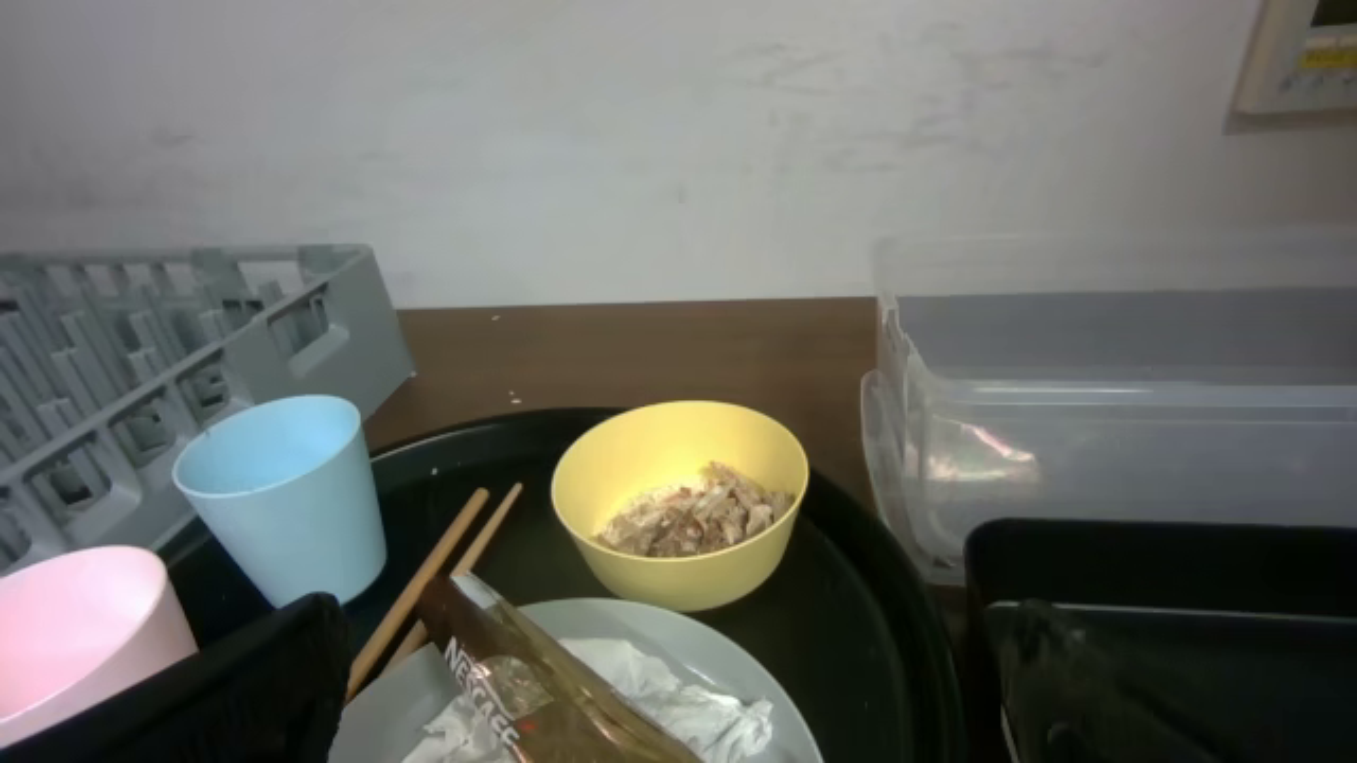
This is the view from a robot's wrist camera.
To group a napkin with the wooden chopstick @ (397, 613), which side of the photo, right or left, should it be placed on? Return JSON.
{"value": "left"}
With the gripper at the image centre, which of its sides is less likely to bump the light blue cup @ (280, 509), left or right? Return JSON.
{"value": "right"}
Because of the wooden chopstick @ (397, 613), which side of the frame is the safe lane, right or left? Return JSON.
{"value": "right"}
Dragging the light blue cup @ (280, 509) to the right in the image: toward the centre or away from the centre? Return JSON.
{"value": "toward the centre"}
